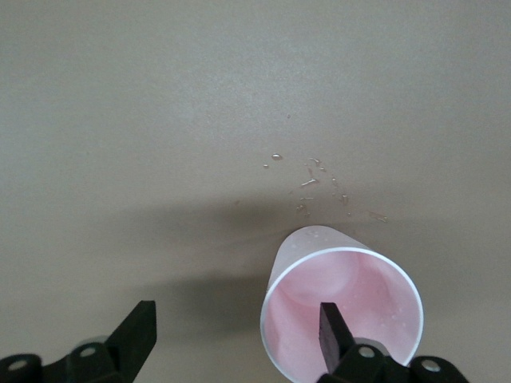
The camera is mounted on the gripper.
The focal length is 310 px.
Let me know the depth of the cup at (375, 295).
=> Around 0.182 m
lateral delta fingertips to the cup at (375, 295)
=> Right 0.080 m
